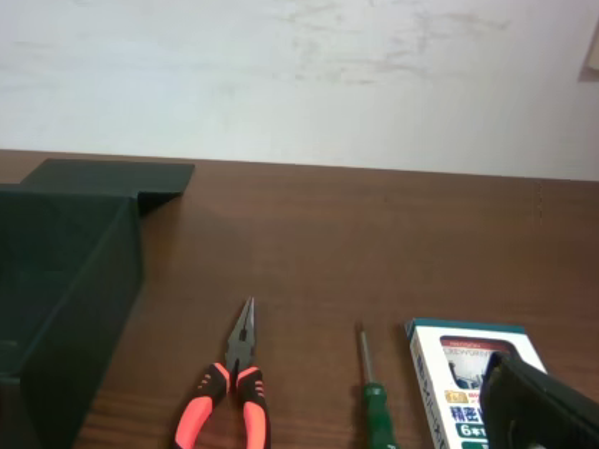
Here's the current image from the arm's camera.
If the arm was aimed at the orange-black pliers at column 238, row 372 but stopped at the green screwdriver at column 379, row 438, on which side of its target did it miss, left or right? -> right
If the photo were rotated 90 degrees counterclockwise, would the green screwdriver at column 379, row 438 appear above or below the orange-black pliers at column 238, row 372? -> above
